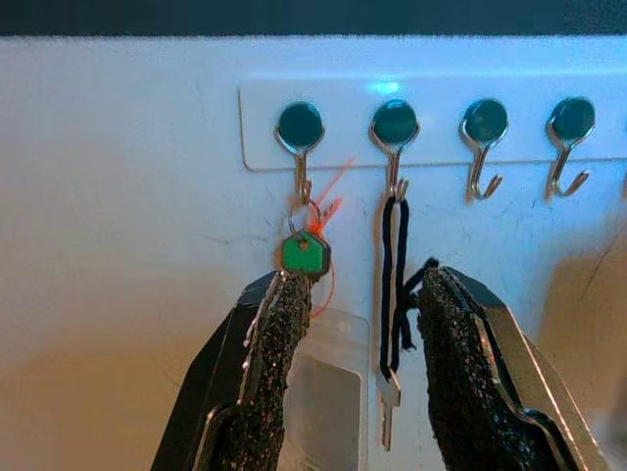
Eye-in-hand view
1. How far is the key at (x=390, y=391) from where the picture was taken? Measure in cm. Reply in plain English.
The scene depth at the key at (x=390, y=391) is 15.8 cm.
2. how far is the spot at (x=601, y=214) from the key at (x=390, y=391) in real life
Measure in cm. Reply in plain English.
As the crow flies, the key at (x=390, y=391) to the spot at (x=601, y=214) is 10.8 cm.
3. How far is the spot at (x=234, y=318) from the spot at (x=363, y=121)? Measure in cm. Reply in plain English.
Measured point to point, the spot at (x=234, y=318) and the spot at (x=363, y=121) are 8.5 cm apart.
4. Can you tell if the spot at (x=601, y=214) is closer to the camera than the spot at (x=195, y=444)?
no
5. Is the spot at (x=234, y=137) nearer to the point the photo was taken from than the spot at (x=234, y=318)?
no
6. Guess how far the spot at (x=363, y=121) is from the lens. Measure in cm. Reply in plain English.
The distance between the camera and the spot at (x=363, y=121) comes out to 13.7 cm.
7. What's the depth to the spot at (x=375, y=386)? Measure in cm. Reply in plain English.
By my estimate, the spot at (x=375, y=386) is 15.9 cm from the camera.
